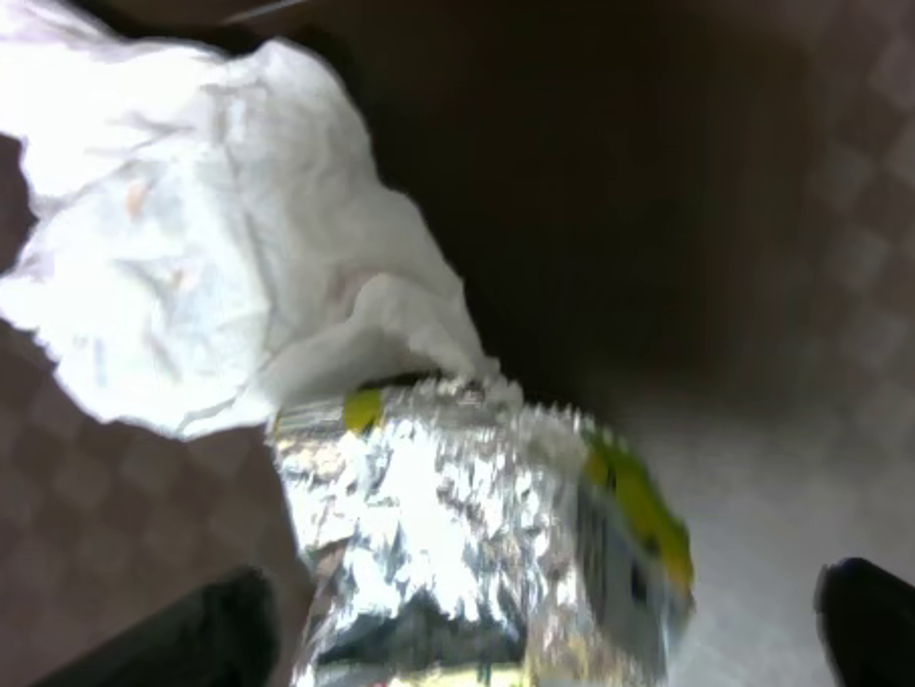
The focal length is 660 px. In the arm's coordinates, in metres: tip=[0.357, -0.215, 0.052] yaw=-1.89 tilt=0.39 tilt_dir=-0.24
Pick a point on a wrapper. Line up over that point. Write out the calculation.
Wrapper: pixel (491, 538)
Going straight down, the gripper lands at: (538, 596)
Error right in the image ≈ -0.007 m
Error up in the image ≈ 0.009 m
Image right, in the arm's axes = (cos(yaw), sin(yaw)) = (cos(-1.89), sin(-1.89)) = (-0.314, -0.949)
Image up, in the arm's axes = (-sin(yaw), cos(yaw)) = (0.949, -0.314)
Move = error right × image right + error up × image up = -0.007 × (-0.314, -0.949) + 0.009 × (0.949, -0.314) = (0.011, 0.004) m
Goal = tip + move = (0.357, -0.215) + (0.011, 0.004) = (0.368, -0.211) m
Distance to move = √(0.011² + 0.004²) = 0.012 m
Lined up to begin with (within 0.02 m)? 0.012 < 0.02, so yes
